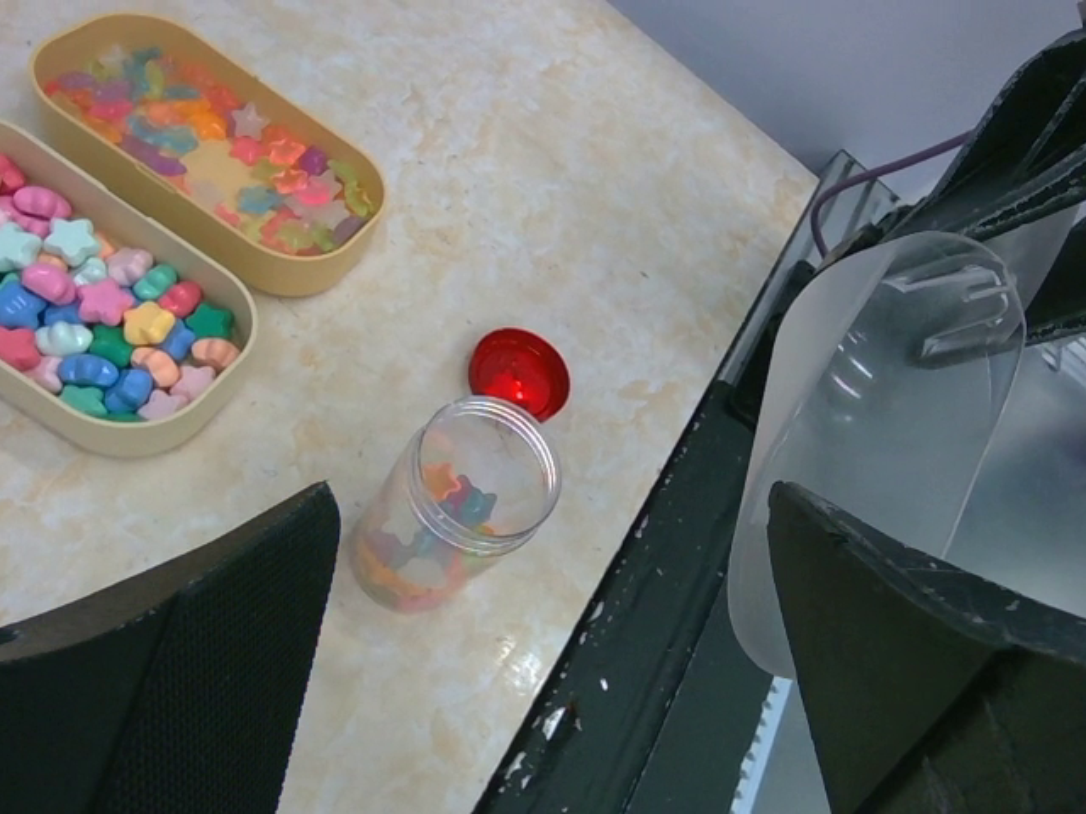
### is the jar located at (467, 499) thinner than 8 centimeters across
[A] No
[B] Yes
[B] Yes

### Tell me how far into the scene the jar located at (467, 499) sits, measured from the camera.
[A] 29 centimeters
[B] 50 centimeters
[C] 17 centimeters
[A] 29 centimeters

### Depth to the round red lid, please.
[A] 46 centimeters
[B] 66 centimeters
[A] 46 centimeters

